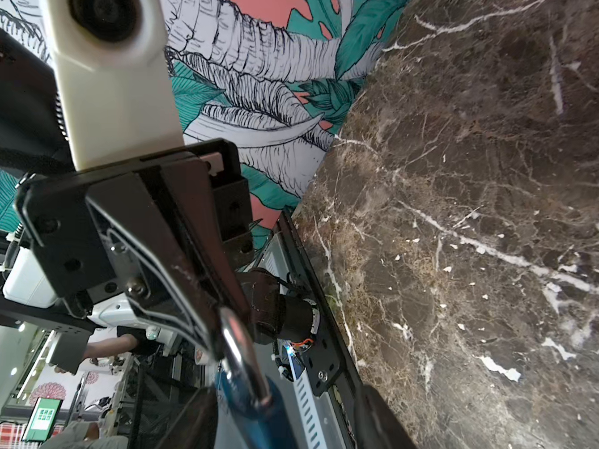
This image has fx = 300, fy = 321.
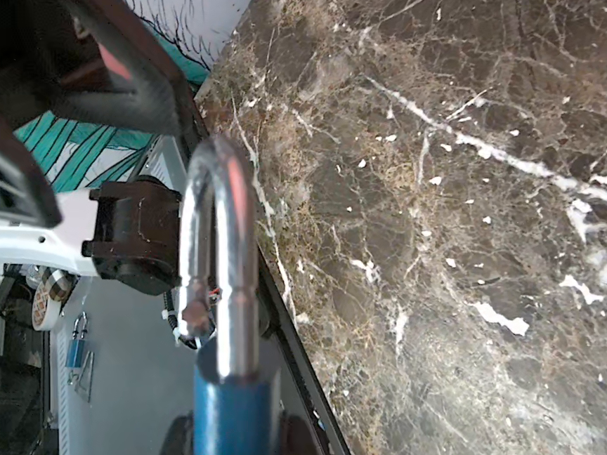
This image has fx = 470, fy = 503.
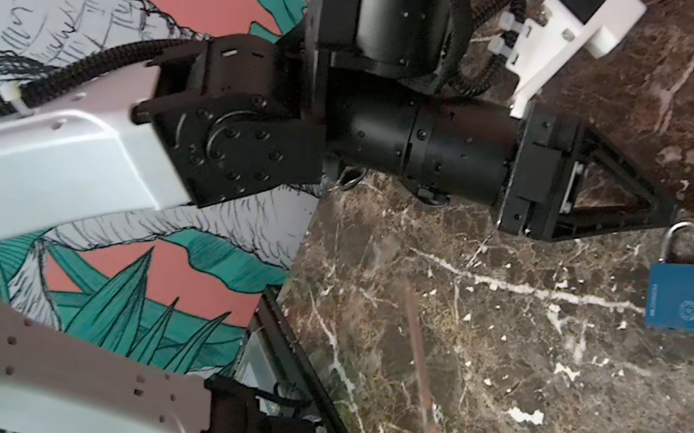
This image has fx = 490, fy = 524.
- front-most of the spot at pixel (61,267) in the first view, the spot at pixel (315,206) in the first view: The spot at pixel (61,267) in the first view.
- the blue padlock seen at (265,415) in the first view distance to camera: 8.1 cm.
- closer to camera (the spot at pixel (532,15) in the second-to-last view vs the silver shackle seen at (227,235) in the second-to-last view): The silver shackle seen at (227,235) in the second-to-last view.
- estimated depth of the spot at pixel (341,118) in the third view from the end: 67.1 cm.
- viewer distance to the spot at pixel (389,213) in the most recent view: 56.4 cm.
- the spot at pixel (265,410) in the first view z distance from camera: 8.2 cm.
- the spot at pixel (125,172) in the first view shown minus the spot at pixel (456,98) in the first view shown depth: -25.7 cm.
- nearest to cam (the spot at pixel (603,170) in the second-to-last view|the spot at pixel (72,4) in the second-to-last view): The spot at pixel (72,4) in the second-to-last view.
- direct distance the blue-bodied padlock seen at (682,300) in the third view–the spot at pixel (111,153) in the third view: 30.0 cm.
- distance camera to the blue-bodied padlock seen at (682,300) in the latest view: 24.4 cm.
